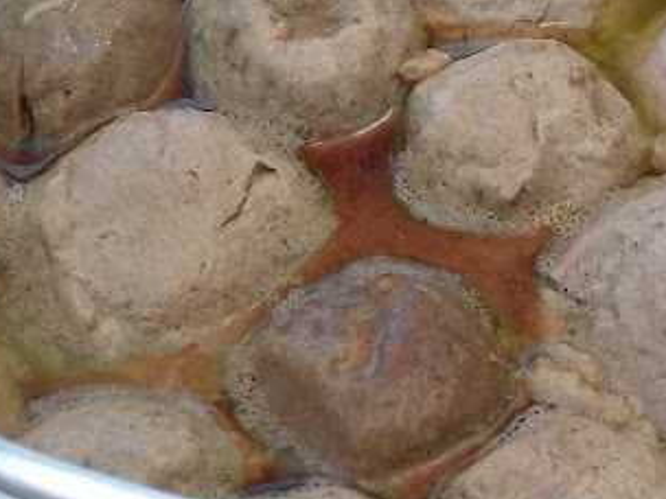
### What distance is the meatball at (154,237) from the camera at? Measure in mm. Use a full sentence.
The meatball at (154,237) appears at a camera distance of 614 mm.

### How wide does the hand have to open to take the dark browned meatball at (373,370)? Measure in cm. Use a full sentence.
The dark browned meatball at (373,370) measures 5.4 cm across.

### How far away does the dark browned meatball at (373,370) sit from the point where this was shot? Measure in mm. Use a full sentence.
The estimated depth of the dark browned meatball at (373,370) from the camera is 593 mm.

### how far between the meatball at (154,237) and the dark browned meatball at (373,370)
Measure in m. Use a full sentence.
A straight line from the meatball at (154,237) to the dark browned meatball at (373,370) would be 0.058 m long.

